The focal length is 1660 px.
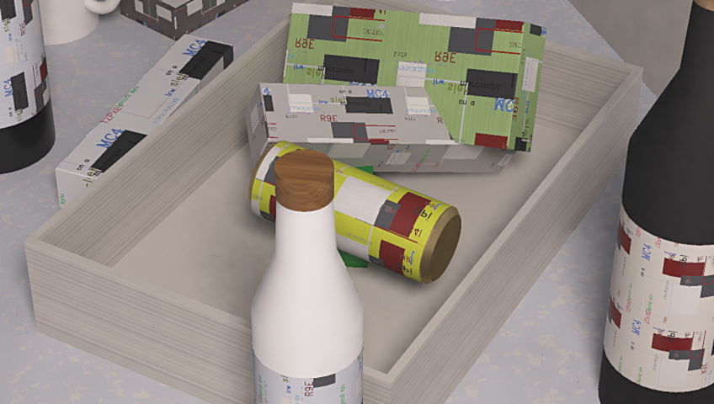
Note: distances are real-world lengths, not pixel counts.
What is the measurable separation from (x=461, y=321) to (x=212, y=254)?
211mm

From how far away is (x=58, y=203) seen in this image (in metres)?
1.190

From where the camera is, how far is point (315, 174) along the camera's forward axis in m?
0.827

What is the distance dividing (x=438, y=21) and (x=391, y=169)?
0.109m

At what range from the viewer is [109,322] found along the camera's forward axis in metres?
1.035

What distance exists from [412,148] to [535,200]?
0.385 feet

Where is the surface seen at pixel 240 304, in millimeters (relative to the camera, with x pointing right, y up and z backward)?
(-77, -68, -1098)

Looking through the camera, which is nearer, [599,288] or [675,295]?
[675,295]

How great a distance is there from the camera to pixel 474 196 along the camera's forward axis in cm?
119.3

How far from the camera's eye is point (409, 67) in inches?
46.34

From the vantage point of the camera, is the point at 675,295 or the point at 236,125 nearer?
the point at 675,295

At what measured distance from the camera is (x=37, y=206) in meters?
1.187

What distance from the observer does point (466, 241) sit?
45.35 inches

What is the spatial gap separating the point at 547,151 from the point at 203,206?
26.0cm

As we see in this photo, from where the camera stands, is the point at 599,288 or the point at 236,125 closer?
the point at 599,288

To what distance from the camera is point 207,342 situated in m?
0.996

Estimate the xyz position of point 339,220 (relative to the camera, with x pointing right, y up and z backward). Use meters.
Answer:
(-0.011, -0.012, -1.056)
